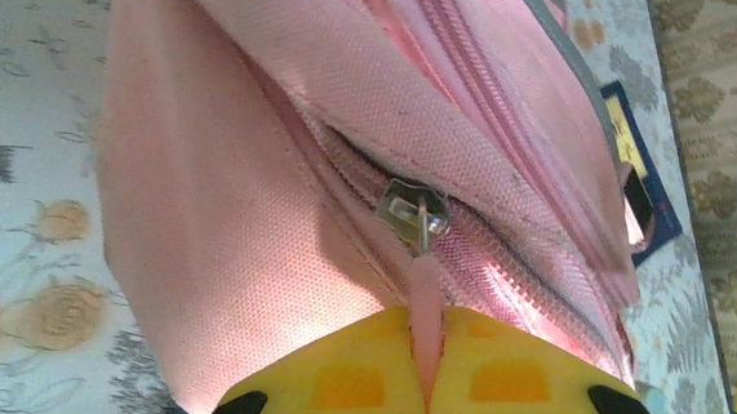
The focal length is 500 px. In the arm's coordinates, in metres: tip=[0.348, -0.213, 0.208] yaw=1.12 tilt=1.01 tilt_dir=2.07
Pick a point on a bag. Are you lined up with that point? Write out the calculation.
Bag: at (340, 22)
Where the gripper would land if lowered vertically: (141, 322)
Error right in the picture: about -0.018 m (measured in the arm's xy plane; from this camera angle, the point appears right of the landing spot)
Error up in the picture: about 0.060 m
Picture right, in the arm's axes = (cos(yaw), sin(yaw)) = (cos(1.12), sin(1.12)) = (0.436, 0.900)
Picture up, in the arm's axes = (-sin(yaw), cos(yaw)) = (-0.900, 0.436)
Move = error right * picture right + error up * picture up = -0.018 * (0.436, 0.900) + 0.060 * (-0.900, 0.436) = (-0.062, 0.010) m
New position = tip + move = (0.348, -0.213) + (-0.062, 0.010) = (0.286, -0.203) m
Length of the move = sqrt((-0.062)^2 + 0.010^2) = 0.063 m
Lined up (within 0.02 m)? 0.063 >= 0.02, so no
